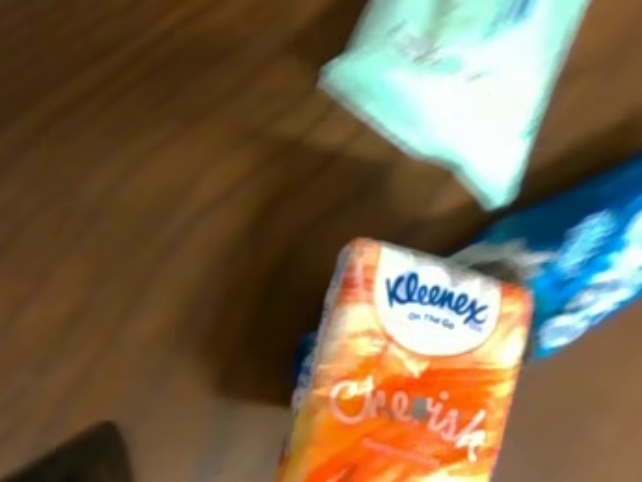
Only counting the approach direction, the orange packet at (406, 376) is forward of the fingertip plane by 4.8 centimetres.
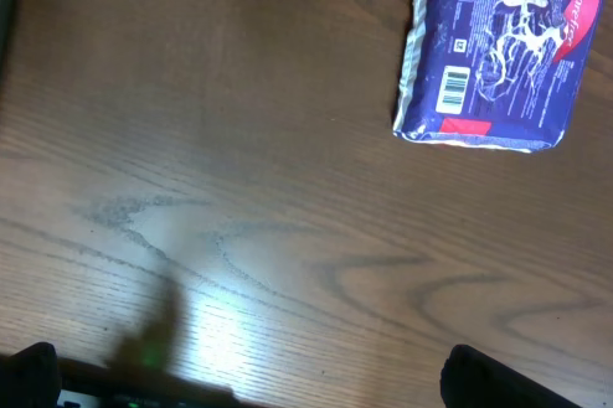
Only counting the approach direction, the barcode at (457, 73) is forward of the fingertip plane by 24.0 centimetres.
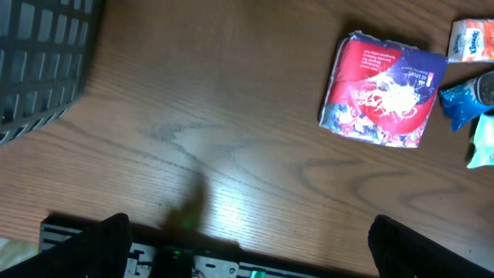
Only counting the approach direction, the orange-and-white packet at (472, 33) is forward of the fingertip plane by 27.7 centimetres.
